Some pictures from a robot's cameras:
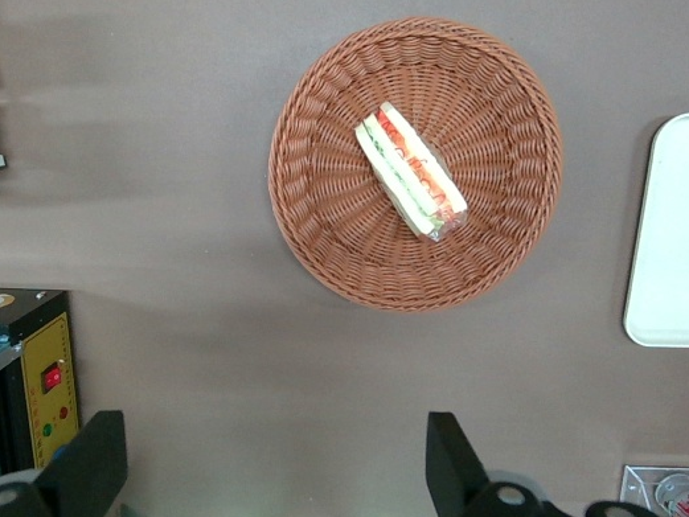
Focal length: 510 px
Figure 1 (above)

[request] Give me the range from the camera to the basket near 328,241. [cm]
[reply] 57.1 cm
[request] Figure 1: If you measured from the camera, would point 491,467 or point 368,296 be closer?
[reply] Point 368,296
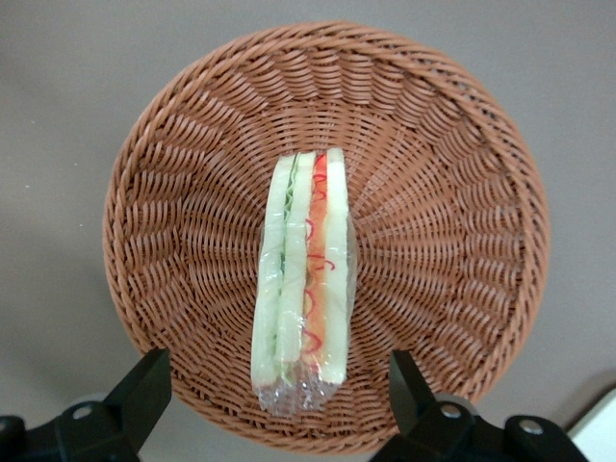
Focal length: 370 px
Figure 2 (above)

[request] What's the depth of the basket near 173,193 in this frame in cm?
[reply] 27.8 cm
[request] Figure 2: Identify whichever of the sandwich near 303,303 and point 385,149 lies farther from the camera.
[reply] Point 385,149
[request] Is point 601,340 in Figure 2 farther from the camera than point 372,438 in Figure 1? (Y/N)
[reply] N
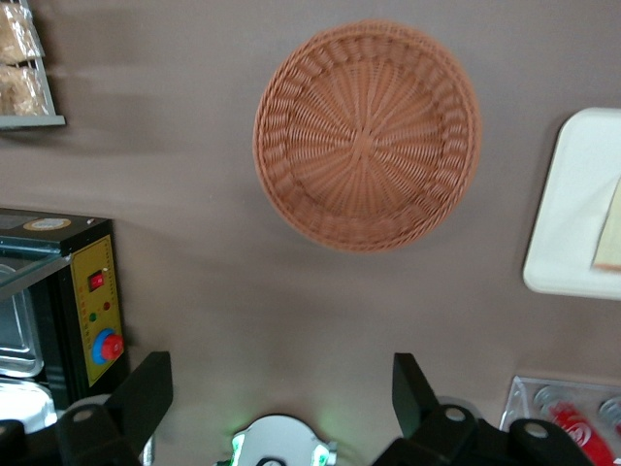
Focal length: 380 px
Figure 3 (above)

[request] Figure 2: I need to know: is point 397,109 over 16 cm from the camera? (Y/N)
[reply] Y
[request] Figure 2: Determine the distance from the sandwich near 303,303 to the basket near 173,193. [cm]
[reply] 14.5 cm
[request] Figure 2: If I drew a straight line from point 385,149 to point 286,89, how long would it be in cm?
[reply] 8.2 cm
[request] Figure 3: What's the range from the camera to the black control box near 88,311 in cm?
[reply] 57.4 cm
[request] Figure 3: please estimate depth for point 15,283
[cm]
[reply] 43.5 cm
